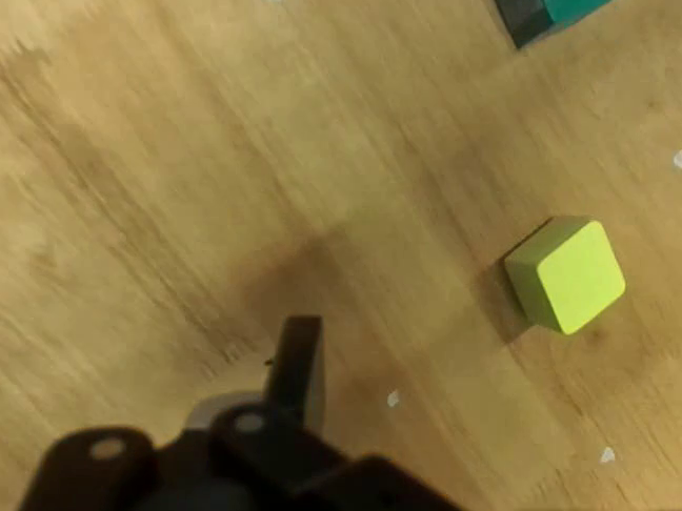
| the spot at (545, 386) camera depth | 304 mm |
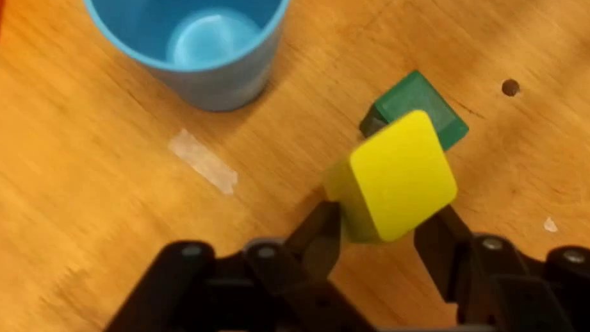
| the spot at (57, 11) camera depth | 263 mm |
